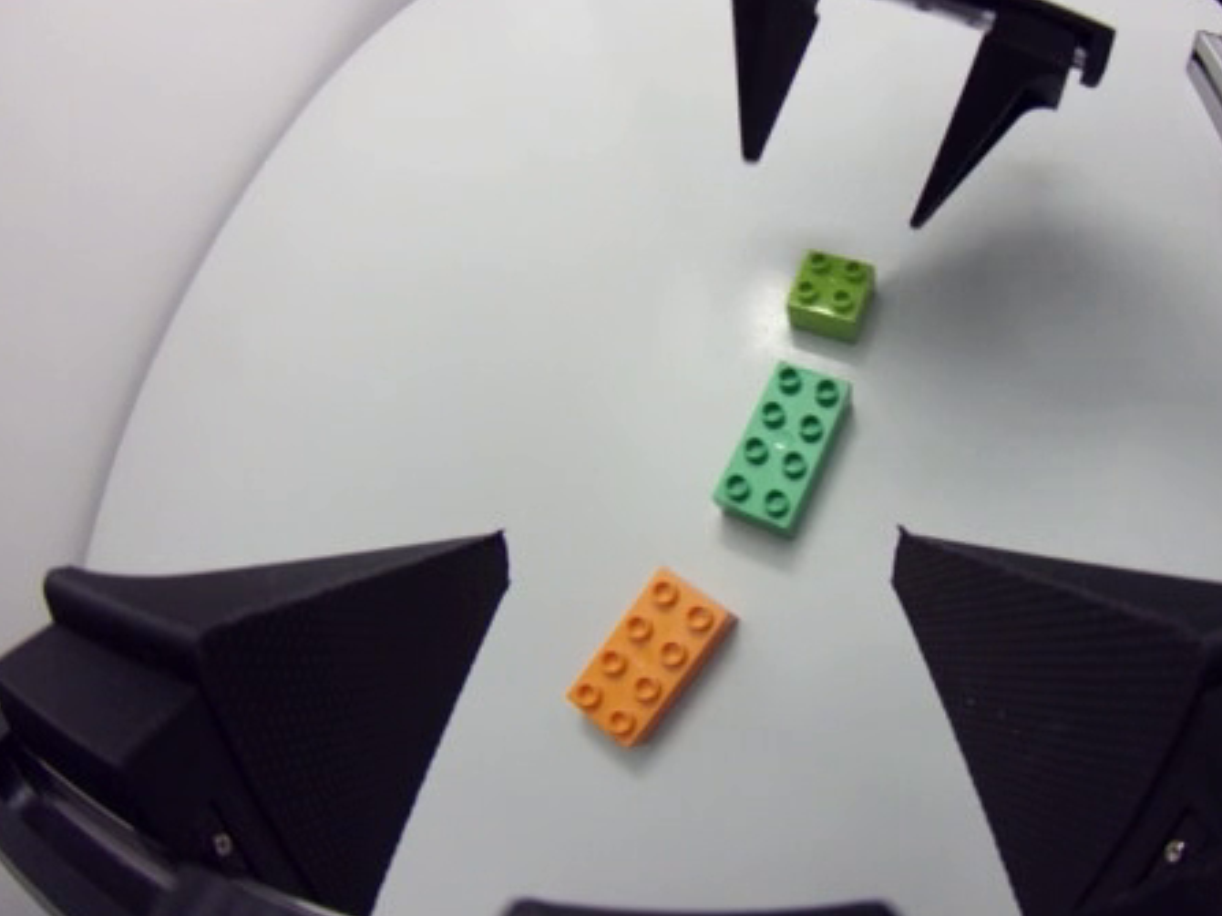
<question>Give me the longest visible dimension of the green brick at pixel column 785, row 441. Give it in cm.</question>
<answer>Approximately 6.3cm</answer>
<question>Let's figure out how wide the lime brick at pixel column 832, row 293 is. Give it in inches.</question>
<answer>Approximately 1.4in</answer>
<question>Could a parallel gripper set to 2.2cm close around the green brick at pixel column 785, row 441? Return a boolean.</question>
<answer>False</answer>
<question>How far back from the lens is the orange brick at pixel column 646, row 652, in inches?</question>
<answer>Approximately 8.2in</answer>
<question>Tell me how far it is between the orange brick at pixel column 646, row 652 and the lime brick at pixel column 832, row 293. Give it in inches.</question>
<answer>Approximately 6.4in</answer>
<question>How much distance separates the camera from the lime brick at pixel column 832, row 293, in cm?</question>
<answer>Approximately 25.7cm</answer>
